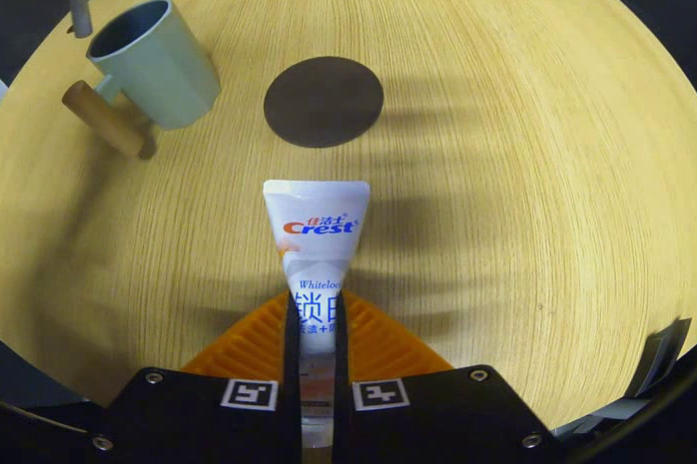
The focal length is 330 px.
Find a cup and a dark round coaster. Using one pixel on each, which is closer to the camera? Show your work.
Cup: at (146, 54), depth: about 17.7 cm
Dark round coaster: at (324, 99), depth: about 23.1 cm
Compare the depths: 17.7 < 23.1
Closer to the camera: cup
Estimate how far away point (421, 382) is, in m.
0.068
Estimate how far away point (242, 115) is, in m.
0.240
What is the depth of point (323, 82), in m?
0.238
